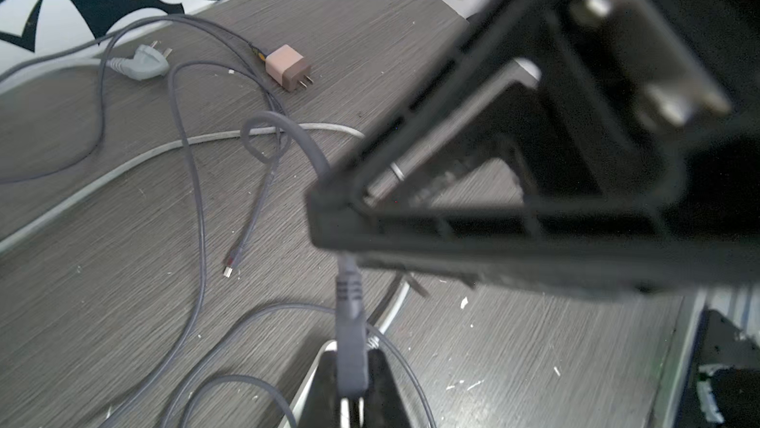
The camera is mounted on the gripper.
The sideways correction needed to align the end effector with the pink charger cube is seventy-eight millimetres to the left.
Your fingertips get to the grey wall plug if you move the hand two hundred thirty-eight millimetres to the left, forty-one millimetres up and three hundred thirty-one millimetres forward.
The approach-axis offset between the TCP and the pink charger cube is three hundred seventy-three millimetres.
